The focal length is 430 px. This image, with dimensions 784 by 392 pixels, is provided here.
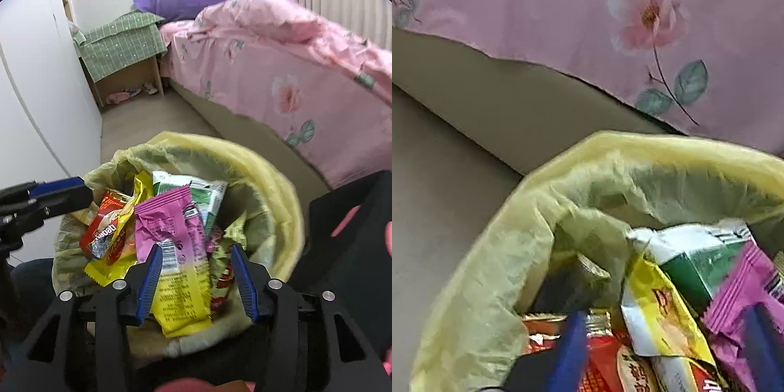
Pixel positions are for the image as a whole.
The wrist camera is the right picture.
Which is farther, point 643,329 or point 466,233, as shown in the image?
point 466,233

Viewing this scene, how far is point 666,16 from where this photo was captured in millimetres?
517

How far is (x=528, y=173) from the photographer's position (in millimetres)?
817

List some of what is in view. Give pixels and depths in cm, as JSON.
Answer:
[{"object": "yellow wafer wrapper", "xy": [689, 384], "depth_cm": 14.4}, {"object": "bin", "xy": [500, 287], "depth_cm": 14.9}]

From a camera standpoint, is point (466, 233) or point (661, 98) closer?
point (661, 98)

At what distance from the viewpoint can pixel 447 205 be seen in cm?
80.4

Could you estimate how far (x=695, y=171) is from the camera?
227 millimetres

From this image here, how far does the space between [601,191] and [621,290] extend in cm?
4.8

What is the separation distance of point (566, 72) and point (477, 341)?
56.4cm

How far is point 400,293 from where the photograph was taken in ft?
2.188

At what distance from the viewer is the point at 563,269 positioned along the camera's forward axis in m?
0.192

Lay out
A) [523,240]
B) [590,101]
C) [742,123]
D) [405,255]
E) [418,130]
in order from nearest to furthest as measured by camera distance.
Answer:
[523,240], [742,123], [590,101], [405,255], [418,130]

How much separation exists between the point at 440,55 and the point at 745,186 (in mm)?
725

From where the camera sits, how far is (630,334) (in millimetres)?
168

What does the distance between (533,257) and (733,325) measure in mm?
87

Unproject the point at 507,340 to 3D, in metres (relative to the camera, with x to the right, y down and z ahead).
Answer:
(-0.028, 0.047, 0.137)

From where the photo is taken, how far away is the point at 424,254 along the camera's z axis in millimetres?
726

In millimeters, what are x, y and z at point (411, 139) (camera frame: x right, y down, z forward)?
(-396, -126, 895)
